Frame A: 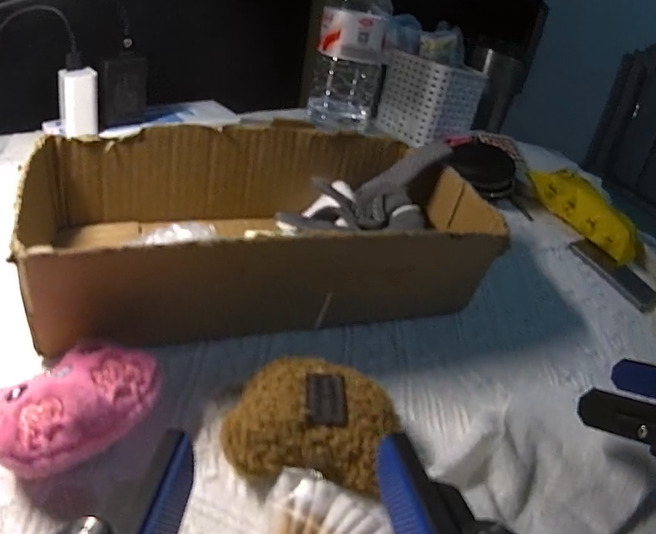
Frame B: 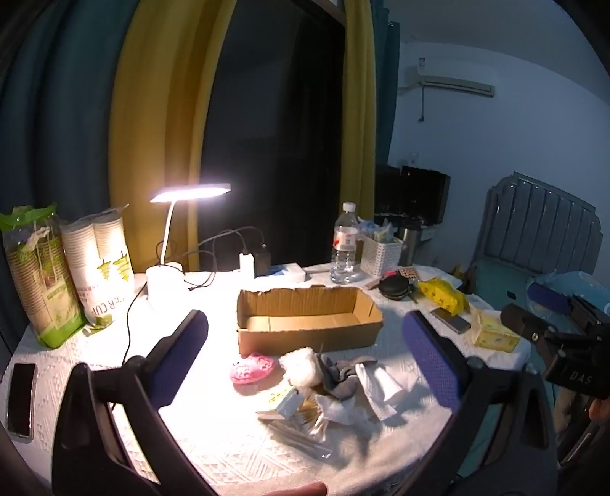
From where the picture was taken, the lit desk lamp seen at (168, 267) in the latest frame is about 468 mm away.
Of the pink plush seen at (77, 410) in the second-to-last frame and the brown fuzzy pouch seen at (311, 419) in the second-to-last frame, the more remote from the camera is the brown fuzzy pouch.
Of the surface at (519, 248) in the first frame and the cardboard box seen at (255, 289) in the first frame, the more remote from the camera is the surface at (519, 248) in the first frame.
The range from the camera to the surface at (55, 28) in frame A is 597 mm.
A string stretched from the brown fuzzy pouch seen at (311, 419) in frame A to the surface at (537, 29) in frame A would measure 1946 mm.
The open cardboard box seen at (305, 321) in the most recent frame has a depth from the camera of 478 mm.
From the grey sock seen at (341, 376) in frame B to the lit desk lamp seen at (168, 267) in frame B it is 424 mm.
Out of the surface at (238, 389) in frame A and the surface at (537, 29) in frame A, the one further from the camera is the surface at (537, 29) in frame A.
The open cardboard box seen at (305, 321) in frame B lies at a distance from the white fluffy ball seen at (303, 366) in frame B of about 188 mm.
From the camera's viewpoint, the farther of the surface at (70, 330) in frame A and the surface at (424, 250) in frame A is the surface at (424, 250) in frame A.
